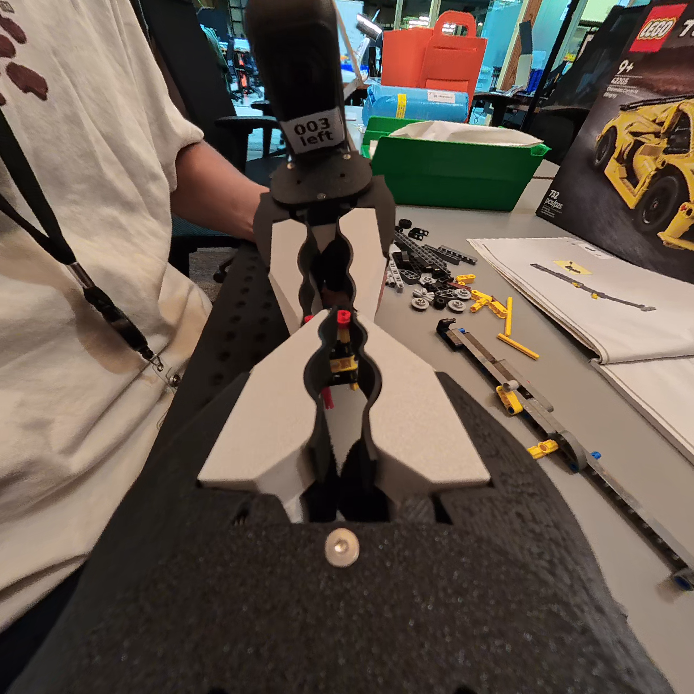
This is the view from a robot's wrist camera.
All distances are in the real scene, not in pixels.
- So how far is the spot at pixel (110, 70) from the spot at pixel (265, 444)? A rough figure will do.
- ~32 centimeters
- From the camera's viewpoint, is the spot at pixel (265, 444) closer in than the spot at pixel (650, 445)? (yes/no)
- yes
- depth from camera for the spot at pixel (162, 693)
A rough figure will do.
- ~4 centimeters
